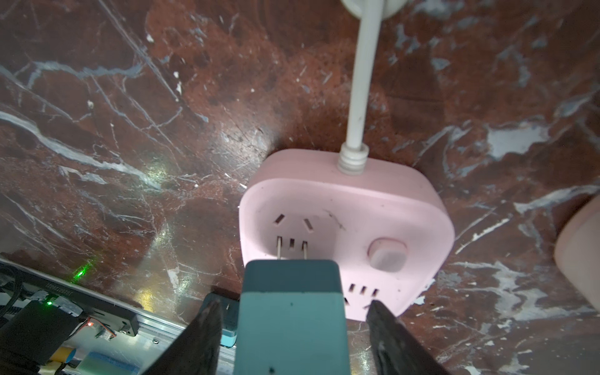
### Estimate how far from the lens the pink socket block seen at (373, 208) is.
approximately 3 inches

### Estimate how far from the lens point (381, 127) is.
approximately 4 inches

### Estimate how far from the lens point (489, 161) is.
approximately 4 inches

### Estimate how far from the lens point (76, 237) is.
approximately 8 inches

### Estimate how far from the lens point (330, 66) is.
approximately 3 inches

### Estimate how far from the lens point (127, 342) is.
approximately 15 inches

